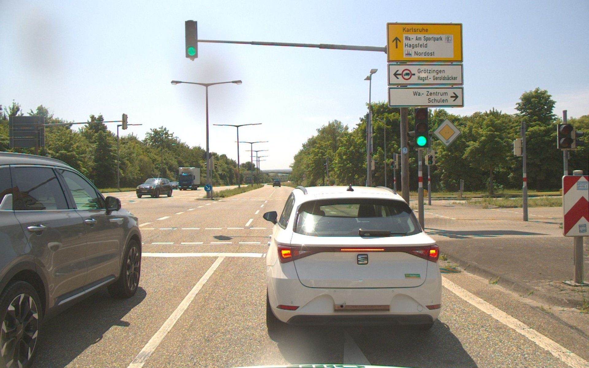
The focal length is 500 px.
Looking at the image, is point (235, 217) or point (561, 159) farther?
point (561, 159)

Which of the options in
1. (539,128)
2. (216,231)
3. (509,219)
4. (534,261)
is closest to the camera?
(534,261)

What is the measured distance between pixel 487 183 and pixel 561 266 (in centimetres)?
5243

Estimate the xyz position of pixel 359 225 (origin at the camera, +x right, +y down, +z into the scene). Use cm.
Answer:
(54, 38, 445)

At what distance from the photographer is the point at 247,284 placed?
7.40 m

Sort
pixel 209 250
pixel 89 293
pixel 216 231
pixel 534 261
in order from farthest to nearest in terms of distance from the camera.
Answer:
pixel 216 231
pixel 209 250
pixel 534 261
pixel 89 293

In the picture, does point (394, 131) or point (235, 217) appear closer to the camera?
point (235, 217)

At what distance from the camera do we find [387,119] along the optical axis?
60.9m

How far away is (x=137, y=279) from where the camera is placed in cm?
675

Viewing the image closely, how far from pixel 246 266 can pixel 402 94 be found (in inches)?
382

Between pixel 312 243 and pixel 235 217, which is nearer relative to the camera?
pixel 312 243

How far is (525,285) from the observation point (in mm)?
6716

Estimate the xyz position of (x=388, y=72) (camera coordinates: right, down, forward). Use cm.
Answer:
(297, -342, 1642)

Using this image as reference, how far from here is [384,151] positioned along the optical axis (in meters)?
49.9

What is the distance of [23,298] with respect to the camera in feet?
12.5

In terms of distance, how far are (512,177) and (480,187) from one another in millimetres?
3645

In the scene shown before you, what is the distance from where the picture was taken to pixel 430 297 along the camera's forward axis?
4105 millimetres

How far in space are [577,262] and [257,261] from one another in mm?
5590

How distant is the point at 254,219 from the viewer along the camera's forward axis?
1927 cm

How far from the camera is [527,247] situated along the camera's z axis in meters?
10.2

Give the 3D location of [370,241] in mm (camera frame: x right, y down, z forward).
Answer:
(613, 497, 4289)

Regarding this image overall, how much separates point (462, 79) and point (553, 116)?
1795 inches

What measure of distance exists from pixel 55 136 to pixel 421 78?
57.9 meters
